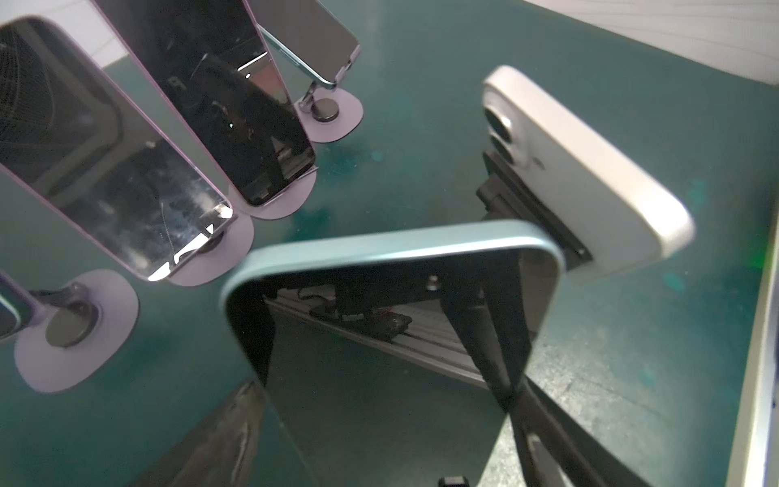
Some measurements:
Q: Of the blue-rimmed phone near <392, 253> and the white phone near <590, 177>, how many sit further right in the photo than the white phone near <590, 177>: none or one?
A: None.
Q: If someone viewed this photo upside down, would the white phone near <590, 177> look lower than the blue-rimmed phone near <392, 253> to them?
A: Yes.
Q: Which way, rightward or leftward in the camera's view, must the blue-rimmed phone near <392, 253> be slid to knock into the white phone near <590, 177>?
A: Rightward.
Q: In a y-up frame laid over the photo, is the y component of the offset vector from the blue-rimmed phone near <392, 253> toward the white phone near <590, 177> positive or negative?
A: Positive.
